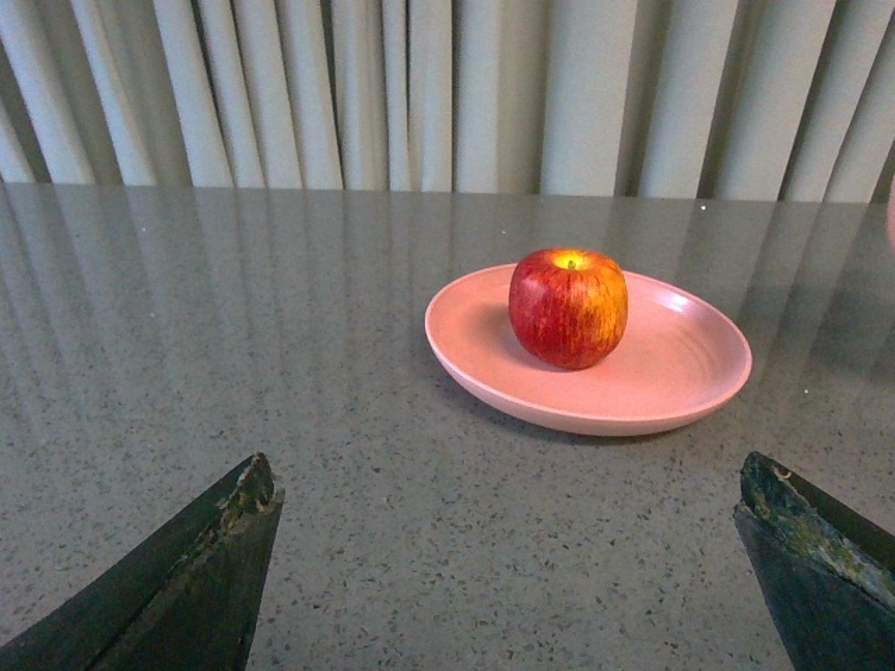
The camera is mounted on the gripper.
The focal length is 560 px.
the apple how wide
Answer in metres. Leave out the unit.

0.068

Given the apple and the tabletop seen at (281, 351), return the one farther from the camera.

tabletop

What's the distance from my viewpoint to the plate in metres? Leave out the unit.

0.332

